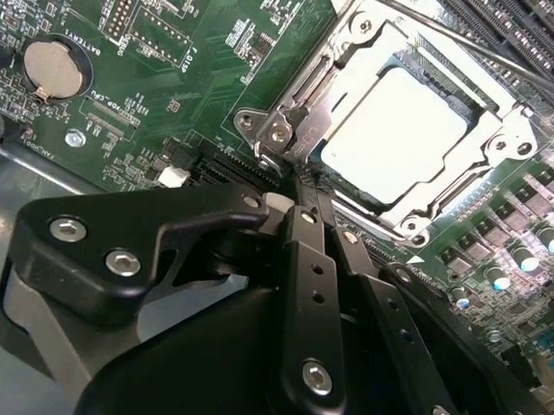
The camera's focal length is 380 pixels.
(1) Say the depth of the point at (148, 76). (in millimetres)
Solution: Approximately 140 mm.
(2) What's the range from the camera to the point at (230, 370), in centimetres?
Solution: Estimated at 6.5 cm.
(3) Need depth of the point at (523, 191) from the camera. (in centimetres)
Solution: I'd say 15.8 cm.
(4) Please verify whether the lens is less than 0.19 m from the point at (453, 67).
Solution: yep
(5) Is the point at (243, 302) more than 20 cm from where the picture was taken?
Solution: nope
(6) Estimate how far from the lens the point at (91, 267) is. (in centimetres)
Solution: Close to 6.6 cm.
